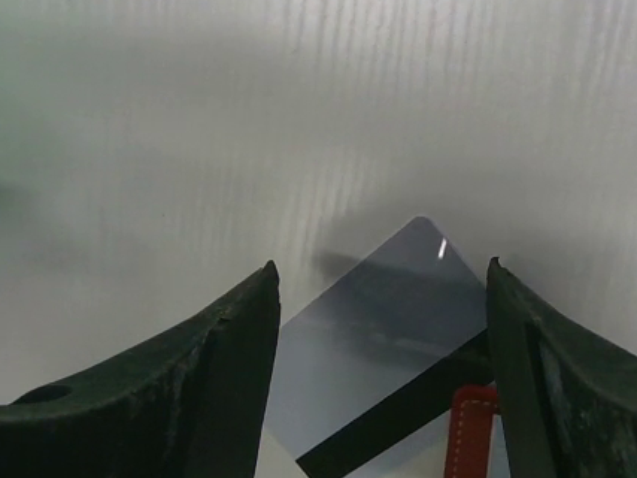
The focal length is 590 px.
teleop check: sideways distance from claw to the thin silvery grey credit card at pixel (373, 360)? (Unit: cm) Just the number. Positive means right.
-0.3

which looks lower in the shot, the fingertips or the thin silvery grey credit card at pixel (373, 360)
the thin silvery grey credit card at pixel (373, 360)

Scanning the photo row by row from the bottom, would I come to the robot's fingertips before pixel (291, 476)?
no

